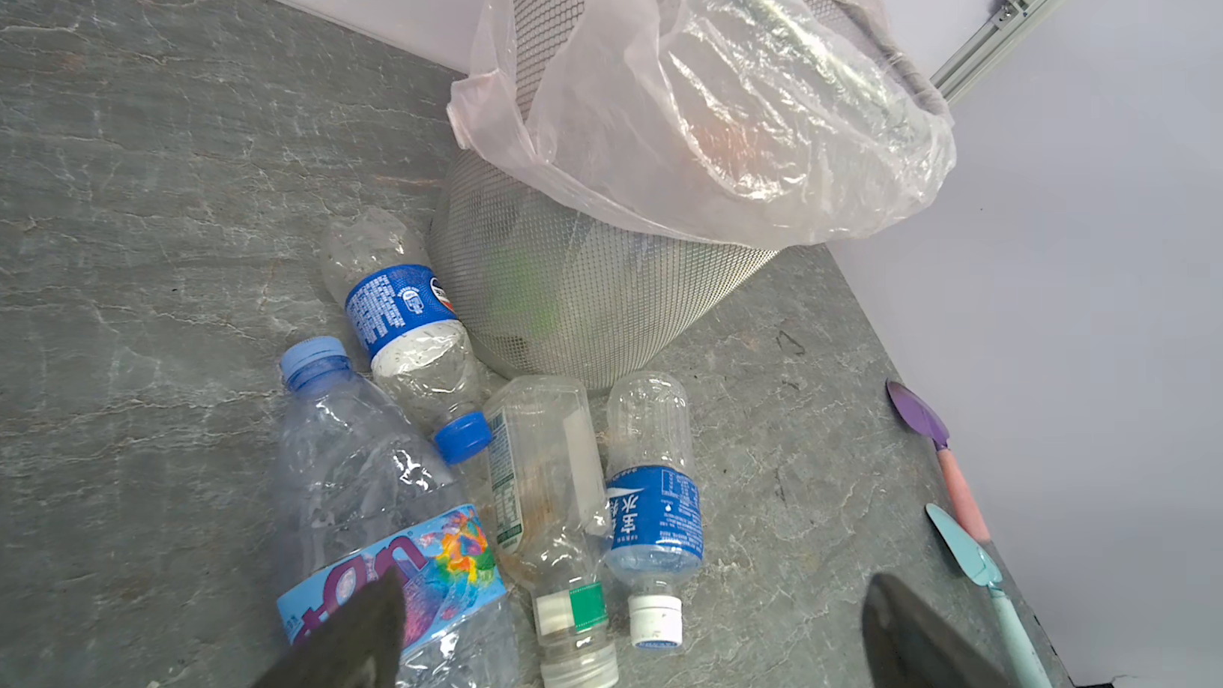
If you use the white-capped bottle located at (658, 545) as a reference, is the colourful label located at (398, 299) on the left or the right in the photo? Left
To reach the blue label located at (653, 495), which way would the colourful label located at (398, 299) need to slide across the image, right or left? Right
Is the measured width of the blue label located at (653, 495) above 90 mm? No
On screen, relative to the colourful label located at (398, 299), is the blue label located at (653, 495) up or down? Down
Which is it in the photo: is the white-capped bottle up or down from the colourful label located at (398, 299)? Down
